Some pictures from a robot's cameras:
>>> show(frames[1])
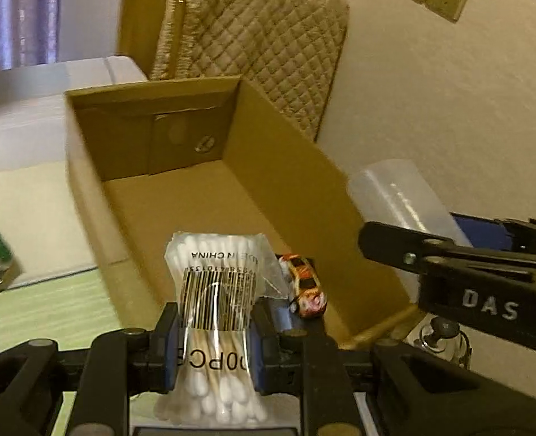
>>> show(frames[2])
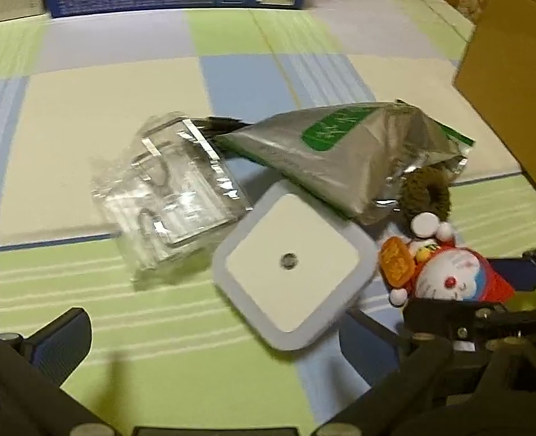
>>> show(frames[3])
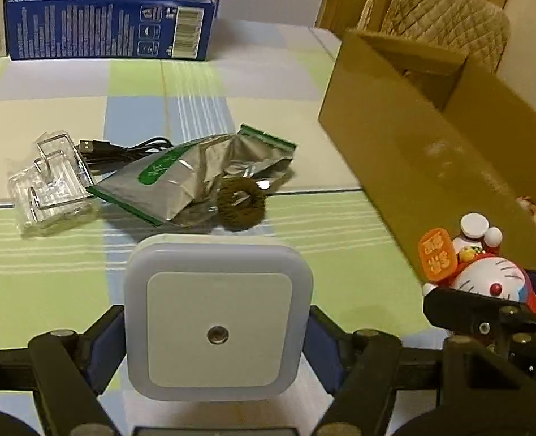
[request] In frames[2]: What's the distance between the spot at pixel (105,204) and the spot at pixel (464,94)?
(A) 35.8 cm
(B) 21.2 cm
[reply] A
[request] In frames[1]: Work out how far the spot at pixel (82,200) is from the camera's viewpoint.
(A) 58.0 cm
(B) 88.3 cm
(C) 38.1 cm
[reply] C
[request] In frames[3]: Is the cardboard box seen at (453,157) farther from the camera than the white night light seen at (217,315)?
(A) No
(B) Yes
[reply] B
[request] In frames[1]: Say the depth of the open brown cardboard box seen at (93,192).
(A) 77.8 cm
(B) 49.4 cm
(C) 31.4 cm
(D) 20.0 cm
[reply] C
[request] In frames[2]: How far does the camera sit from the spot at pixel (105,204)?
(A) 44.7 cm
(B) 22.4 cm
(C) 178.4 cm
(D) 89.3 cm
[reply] B
